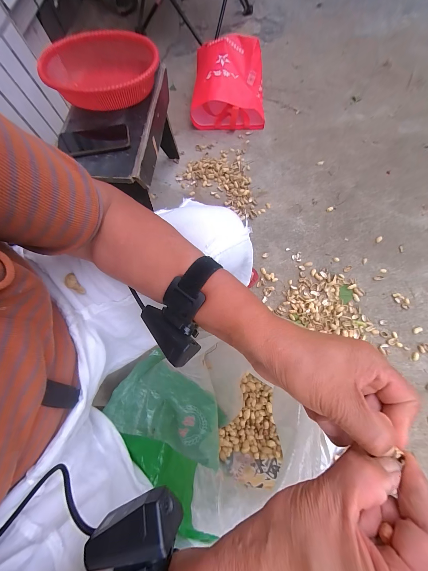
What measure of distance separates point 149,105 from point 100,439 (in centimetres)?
73.8

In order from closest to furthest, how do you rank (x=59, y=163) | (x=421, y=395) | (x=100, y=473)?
(x=59, y=163) < (x=100, y=473) < (x=421, y=395)

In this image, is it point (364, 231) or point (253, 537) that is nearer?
point (253, 537)

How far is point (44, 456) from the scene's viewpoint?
0.255 m

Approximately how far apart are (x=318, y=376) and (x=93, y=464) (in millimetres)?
324

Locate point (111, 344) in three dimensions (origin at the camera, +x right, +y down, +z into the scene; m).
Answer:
(-0.162, 0.093, 0.359)

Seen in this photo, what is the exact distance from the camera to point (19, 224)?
0.569 feet

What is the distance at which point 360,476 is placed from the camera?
13.5 cm

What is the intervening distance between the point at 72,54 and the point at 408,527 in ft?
3.889

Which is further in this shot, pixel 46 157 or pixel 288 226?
pixel 288 226

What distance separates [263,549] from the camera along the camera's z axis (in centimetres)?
13.3

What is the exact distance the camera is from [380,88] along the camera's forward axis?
1.117 m

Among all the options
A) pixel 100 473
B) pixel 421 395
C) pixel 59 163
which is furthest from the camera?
pixel 421 395

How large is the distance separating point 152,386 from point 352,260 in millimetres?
737

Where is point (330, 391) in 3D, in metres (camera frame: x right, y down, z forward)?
(0.077, 0.071, 0.152)

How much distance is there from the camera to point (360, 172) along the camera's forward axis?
917mm

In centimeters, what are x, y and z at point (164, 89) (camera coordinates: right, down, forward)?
(-15.1, -59.3, 68.9)

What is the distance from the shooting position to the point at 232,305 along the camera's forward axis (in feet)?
0.625

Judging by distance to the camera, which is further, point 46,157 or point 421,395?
point 421,395

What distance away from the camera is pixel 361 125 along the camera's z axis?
3.350 ft

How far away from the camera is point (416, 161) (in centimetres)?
92.8

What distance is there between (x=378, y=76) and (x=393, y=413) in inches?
65.91

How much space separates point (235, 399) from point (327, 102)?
4.391 feet
